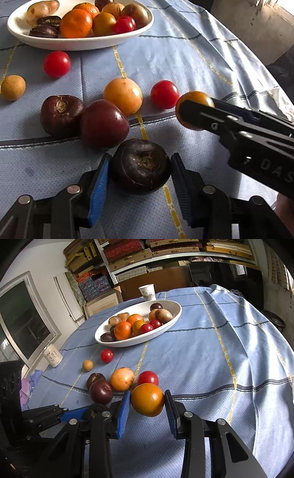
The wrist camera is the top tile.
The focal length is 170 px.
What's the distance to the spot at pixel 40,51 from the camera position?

Around 0.189 m

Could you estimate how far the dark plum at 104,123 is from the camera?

Around 0.120 m

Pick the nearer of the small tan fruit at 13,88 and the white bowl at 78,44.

The small tan fruit

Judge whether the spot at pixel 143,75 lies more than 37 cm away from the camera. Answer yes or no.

No

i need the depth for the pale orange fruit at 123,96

Around 0.148 m

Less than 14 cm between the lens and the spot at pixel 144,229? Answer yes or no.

Yes

